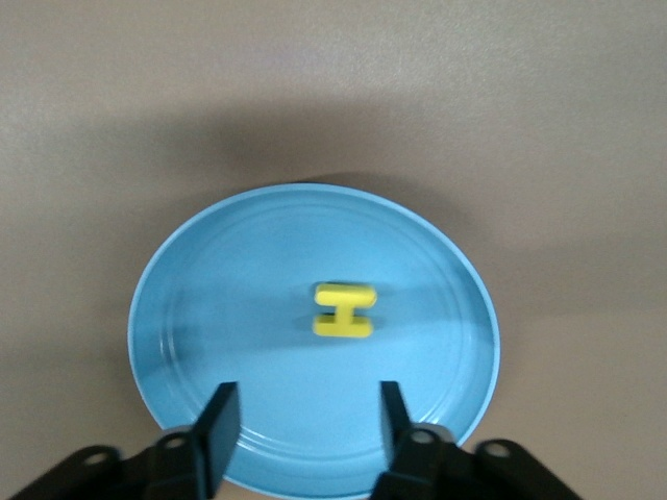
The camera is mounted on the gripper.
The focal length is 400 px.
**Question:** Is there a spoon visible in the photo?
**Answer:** No, there is not.

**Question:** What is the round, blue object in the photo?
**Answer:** The round, blue object is a plate.

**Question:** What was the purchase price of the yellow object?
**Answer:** The purchase price of the yellow object cannot be determined from the photo.

**Question:** How far are the point at 487,334 and the blue plate at pixel 208,313 from each other? Report lengths in cm. Use a full sentence.
**Answer:** A straight line from the point at 487,334 to the blue plate at pixel 208,313 would be 15.2 centimetres long.

